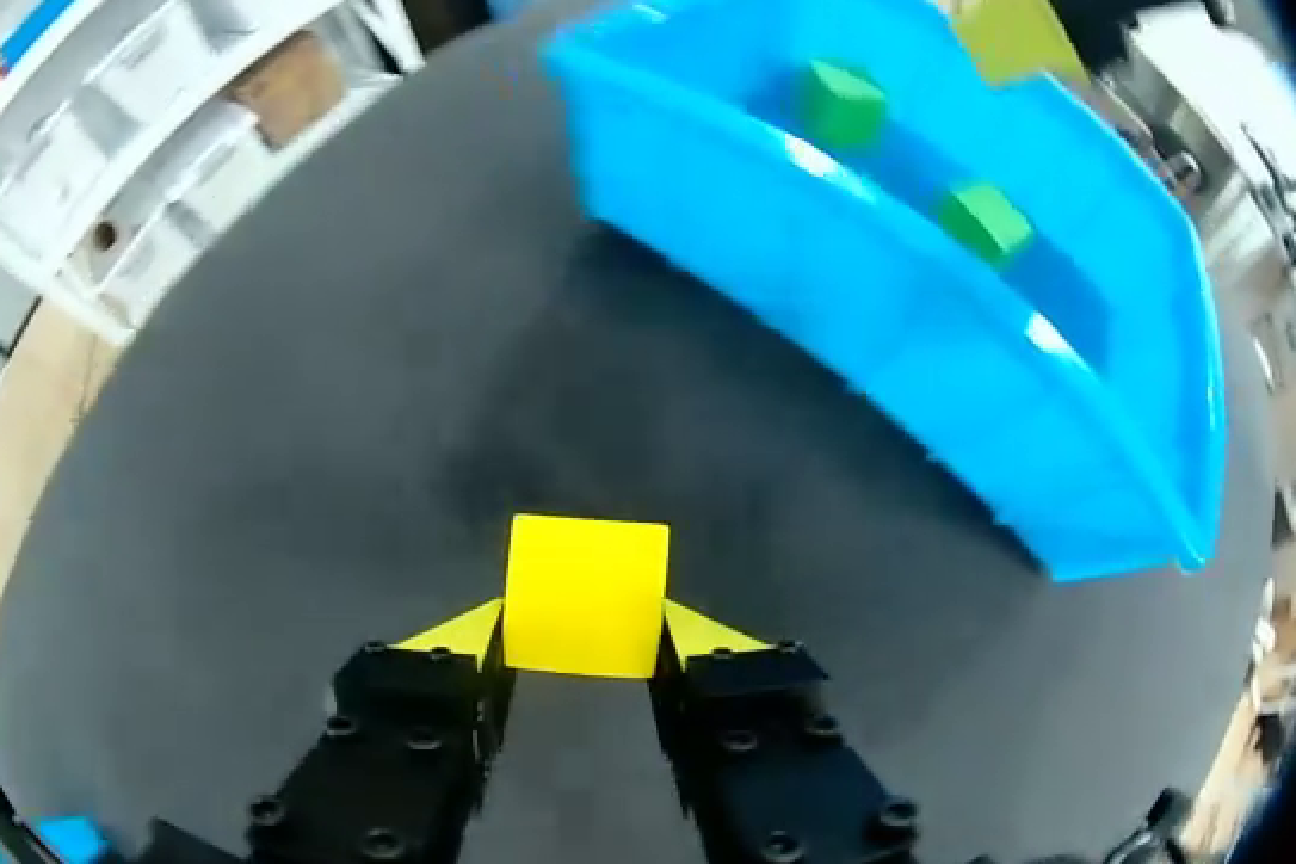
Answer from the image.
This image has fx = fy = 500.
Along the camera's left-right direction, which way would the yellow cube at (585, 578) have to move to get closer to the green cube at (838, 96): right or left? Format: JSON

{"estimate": "right"}

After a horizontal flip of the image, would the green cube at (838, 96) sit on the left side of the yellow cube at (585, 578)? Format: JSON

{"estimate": "yes"}

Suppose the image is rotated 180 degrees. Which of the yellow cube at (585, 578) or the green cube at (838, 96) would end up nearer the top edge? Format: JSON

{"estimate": "the yellow cube"}

